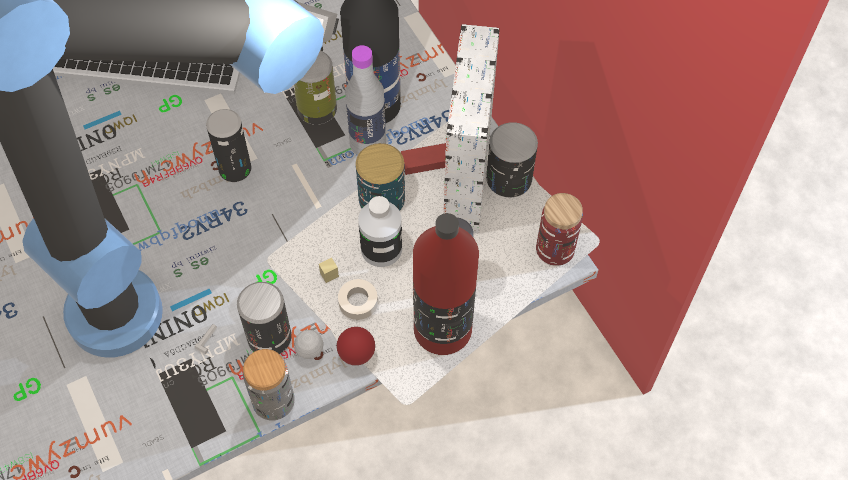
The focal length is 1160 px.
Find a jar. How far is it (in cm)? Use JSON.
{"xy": [559, 229], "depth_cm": 169.7}
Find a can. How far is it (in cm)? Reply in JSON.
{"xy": [511, 159], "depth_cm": 175.8}
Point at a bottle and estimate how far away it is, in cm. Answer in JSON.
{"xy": [364, 103], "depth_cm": 176.5}
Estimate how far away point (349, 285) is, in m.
1.752
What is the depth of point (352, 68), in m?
1.806
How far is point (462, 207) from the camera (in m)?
1.756
